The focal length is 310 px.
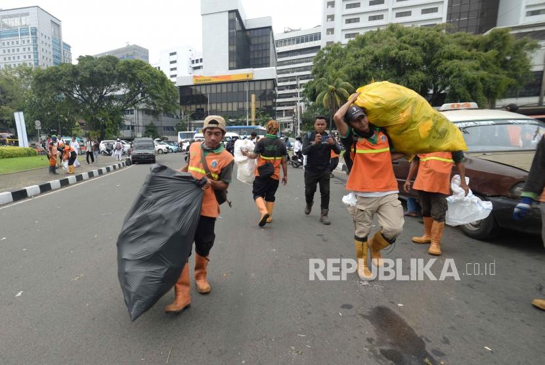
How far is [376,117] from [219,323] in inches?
82.7

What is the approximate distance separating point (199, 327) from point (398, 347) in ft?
4.59

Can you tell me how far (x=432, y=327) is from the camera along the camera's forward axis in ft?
7.63

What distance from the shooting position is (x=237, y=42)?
73000 mm

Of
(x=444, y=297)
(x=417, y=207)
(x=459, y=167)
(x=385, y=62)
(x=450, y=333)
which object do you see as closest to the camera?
(x=450, y=333)

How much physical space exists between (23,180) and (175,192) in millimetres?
10977

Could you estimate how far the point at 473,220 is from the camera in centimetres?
395

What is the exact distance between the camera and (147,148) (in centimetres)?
1969

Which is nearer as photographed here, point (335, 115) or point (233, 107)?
point (335, 115)

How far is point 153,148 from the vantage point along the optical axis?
19.9 meters

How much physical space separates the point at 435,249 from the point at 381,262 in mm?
999

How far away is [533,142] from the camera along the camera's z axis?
4660mm

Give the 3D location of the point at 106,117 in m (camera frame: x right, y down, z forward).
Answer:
(-20.10, -7.81, 37.84)

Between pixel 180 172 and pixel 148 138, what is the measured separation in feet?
65.9

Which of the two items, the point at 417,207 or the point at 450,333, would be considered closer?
the point at 450,333

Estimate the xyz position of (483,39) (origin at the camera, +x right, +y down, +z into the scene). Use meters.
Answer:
(13.48, -9.16, 20.00)

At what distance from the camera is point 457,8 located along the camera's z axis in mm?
49594

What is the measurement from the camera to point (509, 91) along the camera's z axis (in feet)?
86.2

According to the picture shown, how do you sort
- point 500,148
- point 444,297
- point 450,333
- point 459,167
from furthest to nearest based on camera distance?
point 500,148, point 459,167, point 444,297, point 450,333

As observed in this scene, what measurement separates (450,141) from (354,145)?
32.7 inches

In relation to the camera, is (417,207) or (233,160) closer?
(233,160)

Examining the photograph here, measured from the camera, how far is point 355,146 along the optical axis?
3.02m

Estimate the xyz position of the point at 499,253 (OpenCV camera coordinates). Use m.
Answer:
(2.82, 0.89, 3.89)
